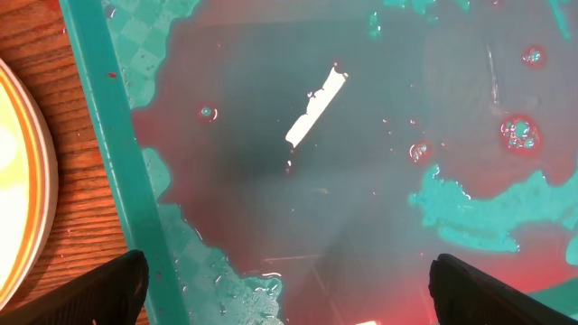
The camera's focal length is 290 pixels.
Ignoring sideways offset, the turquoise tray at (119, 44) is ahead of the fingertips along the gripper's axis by 0.098 m.
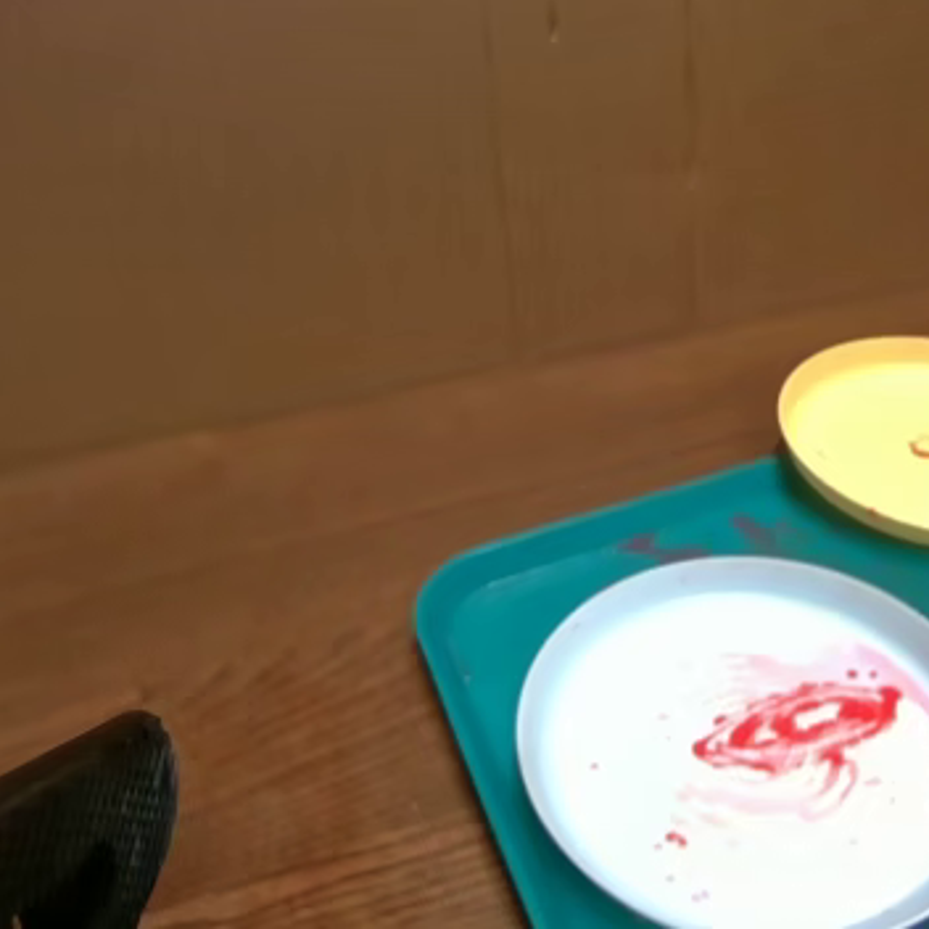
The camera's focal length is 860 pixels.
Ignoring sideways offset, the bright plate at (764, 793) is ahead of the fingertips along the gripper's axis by 0.164 m.
